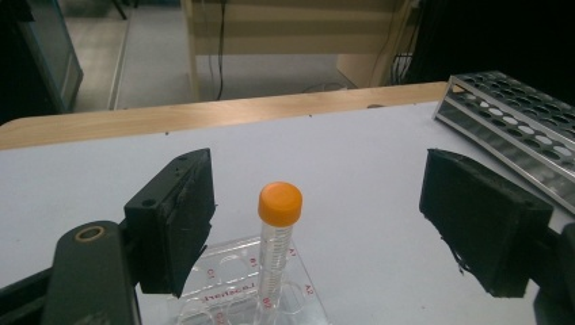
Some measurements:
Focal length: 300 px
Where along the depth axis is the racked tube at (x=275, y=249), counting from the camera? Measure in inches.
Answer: Approximately 6.0 in.
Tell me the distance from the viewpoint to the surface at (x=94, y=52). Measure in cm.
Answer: Approximately 213.9 cm.
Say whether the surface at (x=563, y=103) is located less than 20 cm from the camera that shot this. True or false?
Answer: False.
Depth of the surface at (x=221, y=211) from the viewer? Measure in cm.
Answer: Approximately 28.1 cm.
